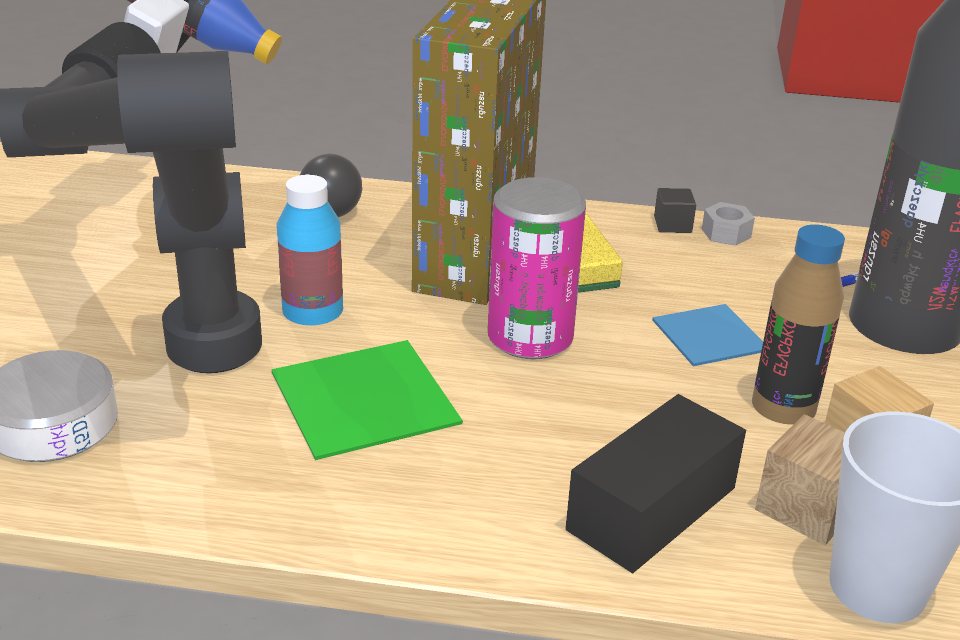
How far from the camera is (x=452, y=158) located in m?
0.882

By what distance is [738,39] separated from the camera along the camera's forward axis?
3.976m

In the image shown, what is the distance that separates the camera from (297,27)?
3924 millimetres

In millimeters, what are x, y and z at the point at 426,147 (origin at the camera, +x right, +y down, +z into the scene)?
(-40, -129, 883)

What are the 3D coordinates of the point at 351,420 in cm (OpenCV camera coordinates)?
(-8.8, 6.9, 80.9)

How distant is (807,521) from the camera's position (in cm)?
72.8

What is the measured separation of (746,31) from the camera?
4.046 m

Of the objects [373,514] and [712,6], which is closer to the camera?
[373,514]

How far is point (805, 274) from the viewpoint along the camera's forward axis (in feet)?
2.534

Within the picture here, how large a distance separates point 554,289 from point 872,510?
294mm

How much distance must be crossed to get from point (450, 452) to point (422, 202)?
0.711 feet

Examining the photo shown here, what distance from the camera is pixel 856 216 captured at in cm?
293.0

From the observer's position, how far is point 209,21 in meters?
1.086

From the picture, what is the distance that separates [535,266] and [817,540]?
264mm

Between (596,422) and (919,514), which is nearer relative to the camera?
(919,514)

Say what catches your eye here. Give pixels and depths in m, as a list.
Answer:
- box (470, 135): 0.868 m

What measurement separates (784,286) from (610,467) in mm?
183

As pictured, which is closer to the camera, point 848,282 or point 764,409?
point 764,409
